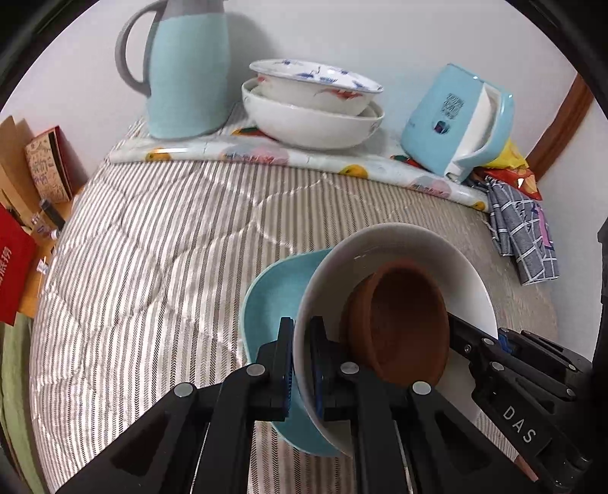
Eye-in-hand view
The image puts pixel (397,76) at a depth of 0.301m.
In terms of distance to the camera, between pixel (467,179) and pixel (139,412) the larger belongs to pixel (467,179).
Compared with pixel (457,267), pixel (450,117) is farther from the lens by 0.127m.
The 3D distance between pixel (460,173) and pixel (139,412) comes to 0.513m.
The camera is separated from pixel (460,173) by 0.304m.
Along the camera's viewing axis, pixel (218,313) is 0.178m out.
